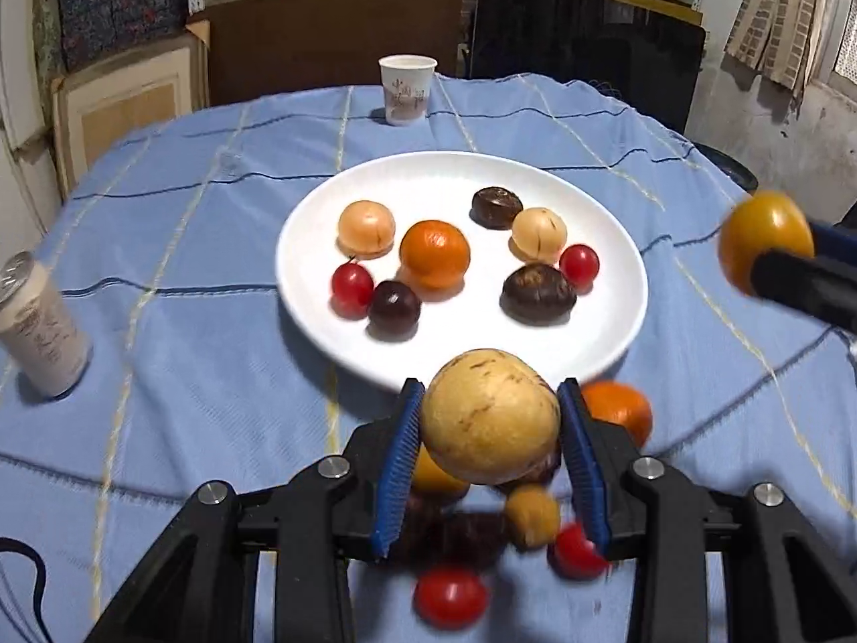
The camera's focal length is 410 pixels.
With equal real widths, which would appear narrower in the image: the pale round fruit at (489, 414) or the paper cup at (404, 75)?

the paper cup

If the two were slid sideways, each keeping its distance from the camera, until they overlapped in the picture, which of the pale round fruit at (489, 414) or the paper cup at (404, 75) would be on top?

the pale round fruit

